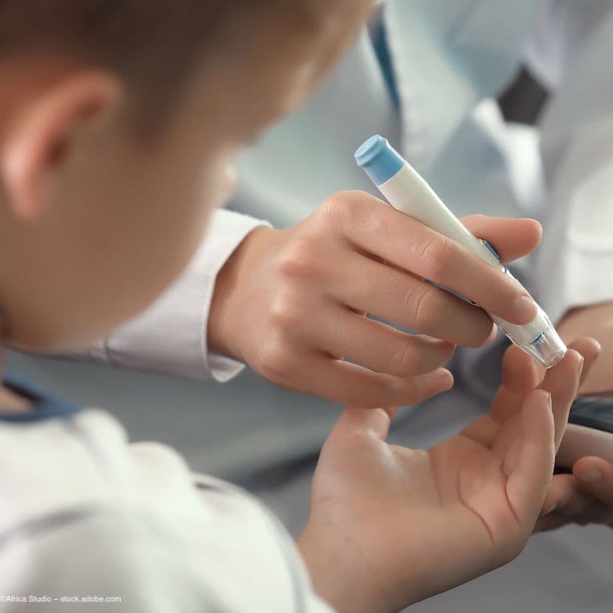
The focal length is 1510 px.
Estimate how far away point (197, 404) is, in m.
0.71
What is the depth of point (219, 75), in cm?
44.6
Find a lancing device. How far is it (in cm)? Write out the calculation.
Location: (447, 225)
Opposite edges: (365, 140), (560, 359)
Size in pixels = √((560 - 365)² + (359 - 140)²) = 293 px
Actual size ≈ 11.2 cm
Depth = focal length · actual size / size in pixels = 1510 · 11.2 / 293 = 57.7 cm
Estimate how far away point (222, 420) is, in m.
0.71
